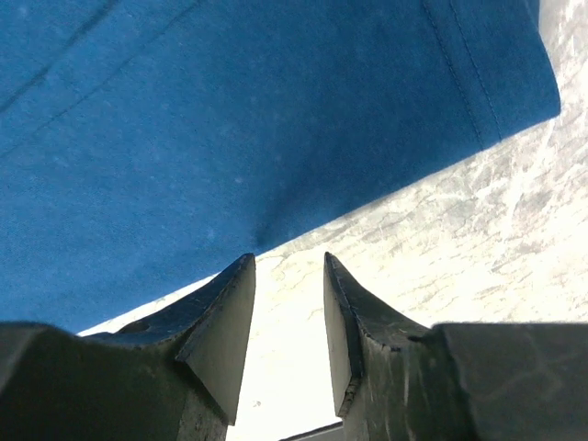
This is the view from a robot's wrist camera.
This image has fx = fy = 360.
Estimate the real-world distance between pixel (249, 133) and the hem at (511, 86). No need to be exact. Say it as you would aloud. -> nine centimetres
What's farther from the viewpoint: pixel (252, 126) or pixel (233, 356)? -> pixel (252, 126)
What is the direct line distance between pixel (396, 304) and pixel (88, 279)? No need to be exact. Say it as you would aloud. -> sixteen centimetres
In terms of distance to the camera, which is greater: pixel (446, 213) or the hem at (511, 86)? -> pixel (446, 213)
